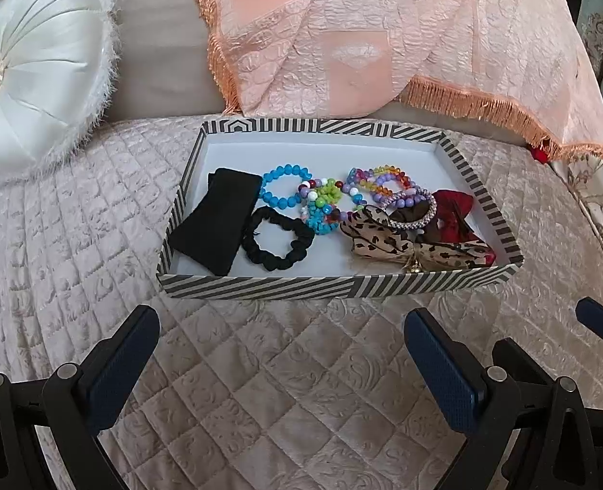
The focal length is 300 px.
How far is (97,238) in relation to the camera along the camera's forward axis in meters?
0.258

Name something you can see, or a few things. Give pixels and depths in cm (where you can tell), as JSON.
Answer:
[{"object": "peach fringed blanket", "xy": [382, 17], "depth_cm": 32.4}, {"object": "leopard-print bow", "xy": [391, 245], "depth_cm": 24.8}, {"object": "blue bead bracelet", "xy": [283, 183]}, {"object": "black scrunchie", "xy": [278, 241], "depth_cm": 26.6}, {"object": "red bow", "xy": [454, 214], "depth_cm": 28.4}, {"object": "shallow striped tray", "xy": [324, 287], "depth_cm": 21.6}]

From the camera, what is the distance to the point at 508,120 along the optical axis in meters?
0.401

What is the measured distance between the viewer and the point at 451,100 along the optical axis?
0.394m

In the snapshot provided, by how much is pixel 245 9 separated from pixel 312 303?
38.1cm

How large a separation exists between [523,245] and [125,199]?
48.2 centimetres

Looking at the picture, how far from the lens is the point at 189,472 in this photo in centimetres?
13.8

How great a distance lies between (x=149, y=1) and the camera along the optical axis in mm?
302

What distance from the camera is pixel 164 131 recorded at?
1.309 feet

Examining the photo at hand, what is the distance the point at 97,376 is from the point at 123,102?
540mm

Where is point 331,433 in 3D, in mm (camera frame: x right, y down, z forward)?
(21, 125, 168)

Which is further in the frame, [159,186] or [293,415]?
[159,186]

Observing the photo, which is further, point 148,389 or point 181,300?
point 181,300

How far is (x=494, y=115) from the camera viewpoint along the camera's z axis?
1.318 ft

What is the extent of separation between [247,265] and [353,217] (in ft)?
0.328

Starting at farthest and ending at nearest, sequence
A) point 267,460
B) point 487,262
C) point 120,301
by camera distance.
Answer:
1. point 487,262
2. point 120,301
3. point 267,460

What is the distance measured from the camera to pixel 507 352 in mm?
117

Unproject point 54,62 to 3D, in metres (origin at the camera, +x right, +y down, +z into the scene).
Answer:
(-0.329, -0.243, 0.235)
